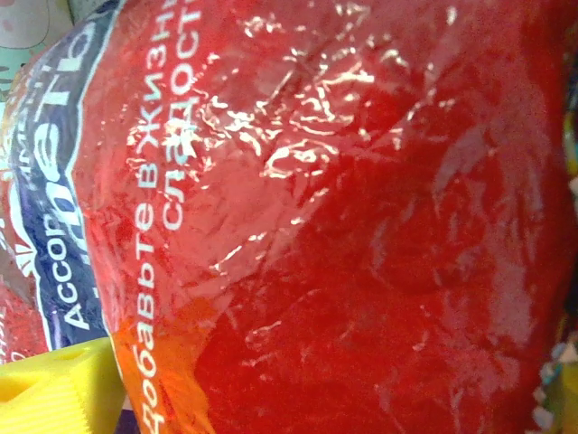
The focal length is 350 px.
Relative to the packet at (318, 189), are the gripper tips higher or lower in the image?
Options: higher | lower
lower

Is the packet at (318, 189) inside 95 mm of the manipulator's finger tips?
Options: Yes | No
Yes

